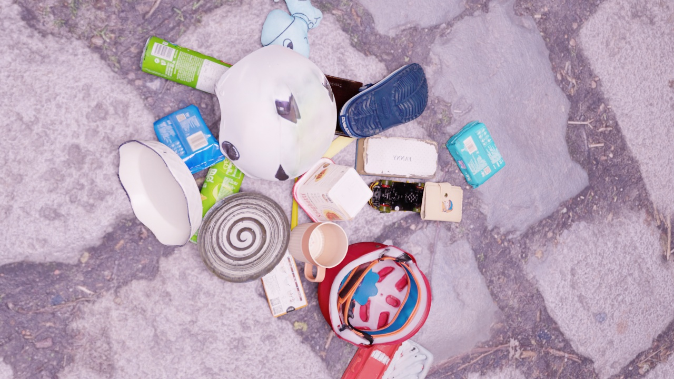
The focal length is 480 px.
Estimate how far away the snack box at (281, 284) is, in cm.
98.7
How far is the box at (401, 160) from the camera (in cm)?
102.9
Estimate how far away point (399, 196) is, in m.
1.024
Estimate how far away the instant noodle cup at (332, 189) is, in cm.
94.8
